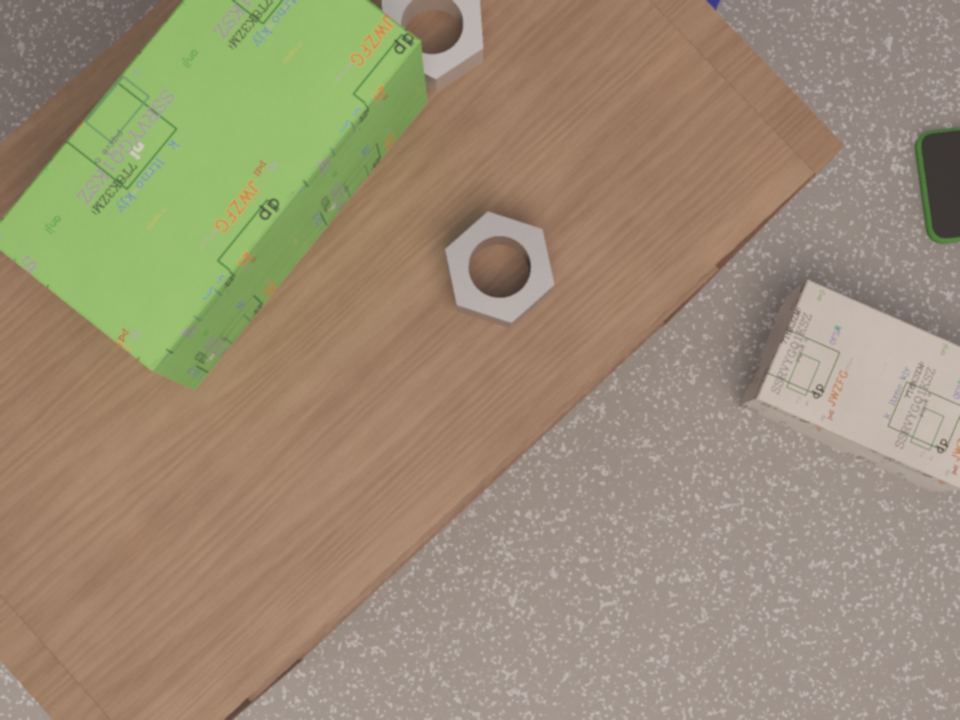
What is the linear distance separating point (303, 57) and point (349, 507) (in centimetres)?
14.9

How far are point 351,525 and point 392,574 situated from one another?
1.388 feet

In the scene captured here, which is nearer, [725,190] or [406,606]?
[725,190]

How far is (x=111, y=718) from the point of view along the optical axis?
522mm

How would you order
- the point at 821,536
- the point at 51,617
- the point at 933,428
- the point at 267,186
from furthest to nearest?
1. the point at 821,536
2. the point at 933,428
3. the point at 51,617
4. the point at 267,186

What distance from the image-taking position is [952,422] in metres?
0.91

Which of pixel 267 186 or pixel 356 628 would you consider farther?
pixel 356 628

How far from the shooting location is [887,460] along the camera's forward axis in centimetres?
92.0

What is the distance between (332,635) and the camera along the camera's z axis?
3.135 feet

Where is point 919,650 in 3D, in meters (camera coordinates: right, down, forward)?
(0.261, 0.172, 0.956)

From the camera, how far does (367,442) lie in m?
0.53

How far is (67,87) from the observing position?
54.2 centimetres

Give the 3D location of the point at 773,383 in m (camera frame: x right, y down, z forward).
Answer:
(0.165, 0.013, 0.907)

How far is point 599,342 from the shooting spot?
535 mm

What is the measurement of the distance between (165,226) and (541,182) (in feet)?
0.45

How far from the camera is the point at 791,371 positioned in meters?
0.91

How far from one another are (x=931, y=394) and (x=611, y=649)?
0.24 m
